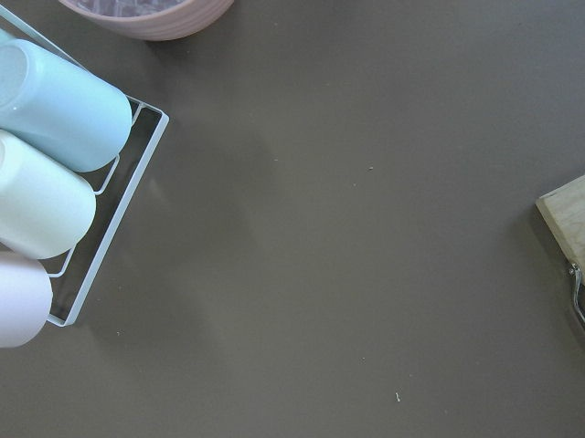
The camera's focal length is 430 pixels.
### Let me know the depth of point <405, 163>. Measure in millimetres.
Roughly 393 millimetres from the viewpoint.

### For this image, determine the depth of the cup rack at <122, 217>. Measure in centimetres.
Depth: 41.4 centimetres.

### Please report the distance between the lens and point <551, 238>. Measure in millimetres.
Close to 373 millimetres.

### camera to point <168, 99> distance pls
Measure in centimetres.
42.3 centimetres.

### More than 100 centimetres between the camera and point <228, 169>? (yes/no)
no

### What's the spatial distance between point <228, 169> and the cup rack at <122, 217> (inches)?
I'd say 4.5 inches.

